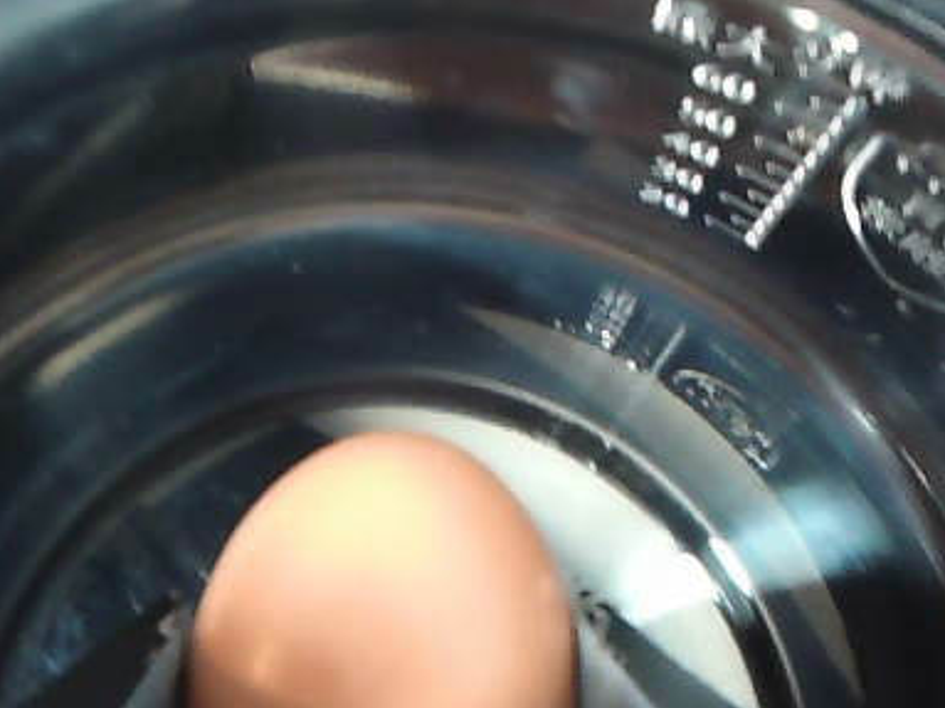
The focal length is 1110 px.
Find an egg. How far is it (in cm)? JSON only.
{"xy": [381, 659], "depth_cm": 11.1}
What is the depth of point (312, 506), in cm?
12.4
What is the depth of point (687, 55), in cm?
11.8
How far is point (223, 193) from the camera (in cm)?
14.7
